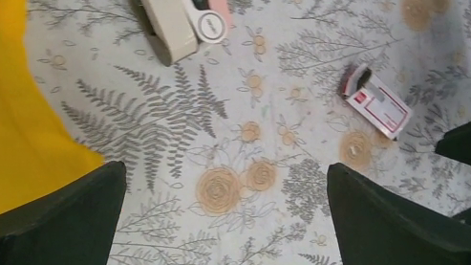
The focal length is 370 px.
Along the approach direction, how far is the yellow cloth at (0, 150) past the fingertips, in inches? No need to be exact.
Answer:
1
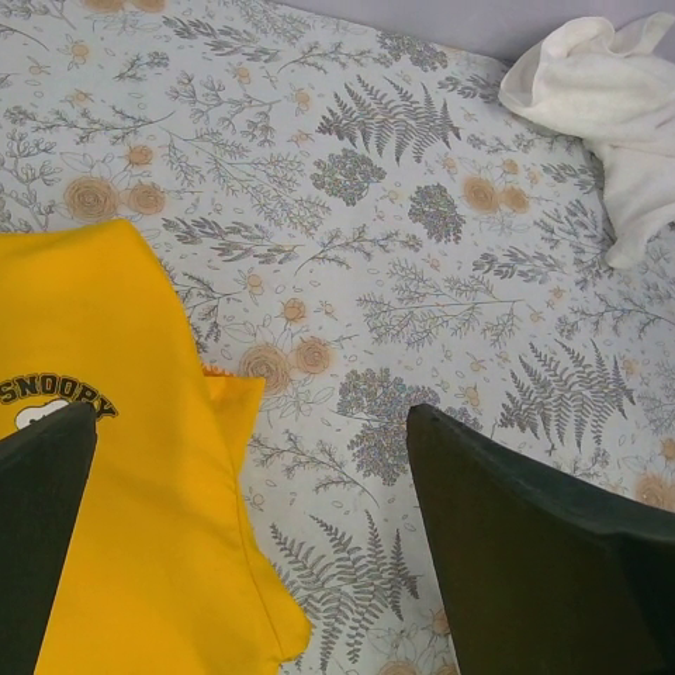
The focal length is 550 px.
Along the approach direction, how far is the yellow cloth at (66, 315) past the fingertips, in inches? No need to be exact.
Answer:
5
